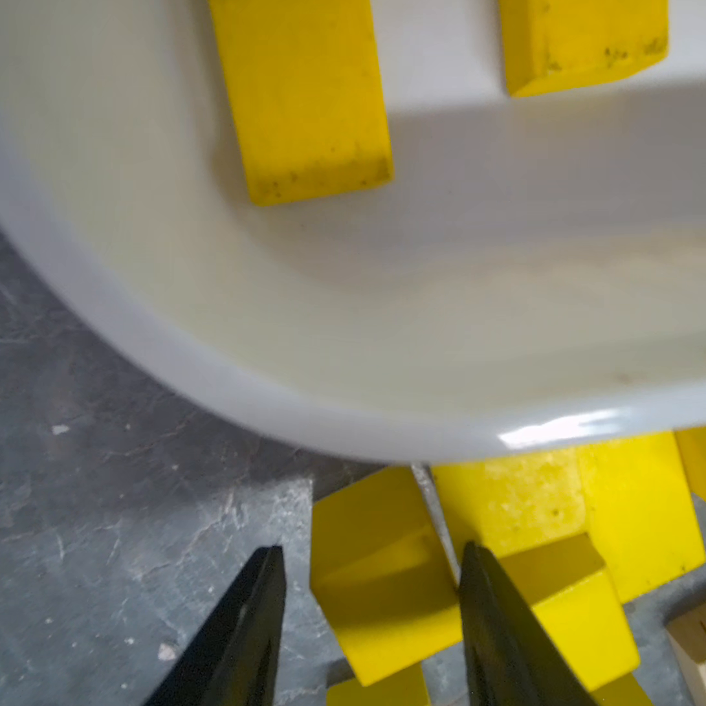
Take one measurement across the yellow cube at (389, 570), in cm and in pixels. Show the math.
Real size: about 3.0 cm
Edge pixels: (319, 604), (442, 546)
Apparent size = sqrt((442 - 319)^2 + (604 - 546)^2) = 136 px
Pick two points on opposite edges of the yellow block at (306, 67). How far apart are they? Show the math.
Real size: about 2.9 cm
Edge pixels: (225, 80), (376, 56)
Apparent size = sqrt((376 - 225)^2 + (80 - 56)^2) = 153 px
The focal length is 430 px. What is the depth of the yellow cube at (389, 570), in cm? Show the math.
Distance = focal length * real size / apparent size = 430 * 3.0 / 136 = 9.5 cm
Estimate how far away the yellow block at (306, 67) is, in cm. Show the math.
Distance = focal length * real size / apparent size = 430 * 2.9 / 153 = 8.2 cm
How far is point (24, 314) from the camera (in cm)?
10.2
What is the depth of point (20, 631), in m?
0.117
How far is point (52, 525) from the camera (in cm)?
11.2
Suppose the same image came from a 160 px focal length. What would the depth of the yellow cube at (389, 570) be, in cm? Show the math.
Distance = focal length * real size / apparent size = 160 * 3.0 / 136 = 3.5 cm
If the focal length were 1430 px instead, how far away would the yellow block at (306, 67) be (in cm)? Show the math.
Distance = focal length * real size / apparent size = 1430 * 2.9 / 153 = 27.1 cm
